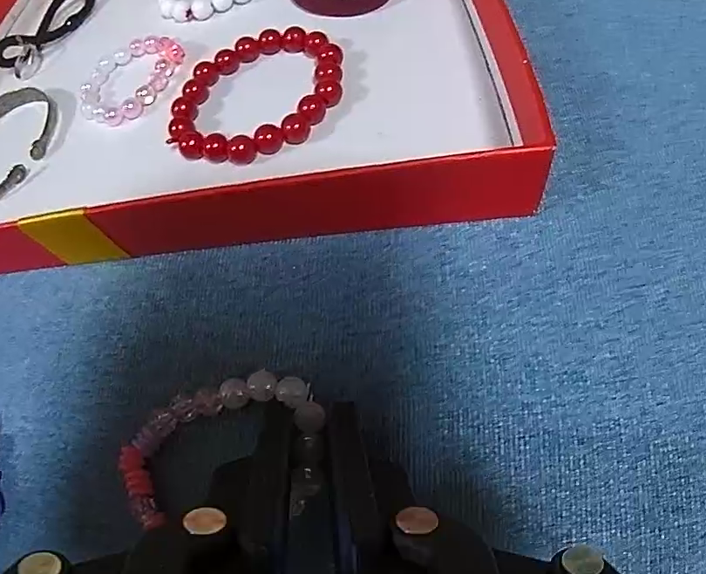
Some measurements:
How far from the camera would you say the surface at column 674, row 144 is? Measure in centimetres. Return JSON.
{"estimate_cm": 15.8}
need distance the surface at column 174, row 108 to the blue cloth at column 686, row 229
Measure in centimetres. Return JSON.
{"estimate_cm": 17.5}
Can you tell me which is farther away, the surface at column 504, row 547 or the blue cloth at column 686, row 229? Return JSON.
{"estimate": "blue cloth at column 686, row 229"}
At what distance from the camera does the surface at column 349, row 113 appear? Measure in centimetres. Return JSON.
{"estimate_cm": 17.3}
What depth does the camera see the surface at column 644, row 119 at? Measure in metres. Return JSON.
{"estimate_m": 0.164}
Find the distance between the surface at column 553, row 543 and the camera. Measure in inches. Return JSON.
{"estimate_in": 4.4}
